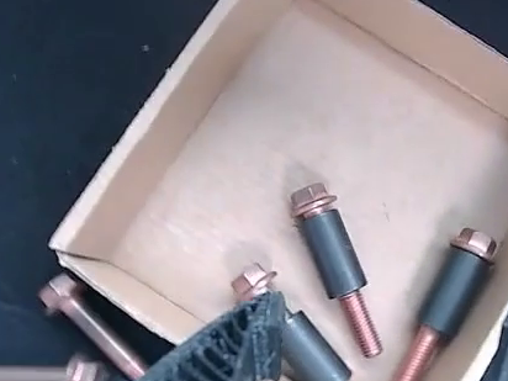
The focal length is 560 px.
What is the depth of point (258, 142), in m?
0.24
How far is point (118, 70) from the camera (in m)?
0.24
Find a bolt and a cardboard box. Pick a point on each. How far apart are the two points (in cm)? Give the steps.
Bolt: at (61, 294), depth ≈ 22.1 cm
Cardboard box: at (318, 74), depth ≈ 24.2 cm
Gap in the image plane ≈ 13.7 cm
Depth gap = 24.2 - 22.1 = 2.1 cm
Total distance = √(gap in the image plane² + depth gap²) = √(13.7² + 2.1²) = 13.9 cm
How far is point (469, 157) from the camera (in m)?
0.24
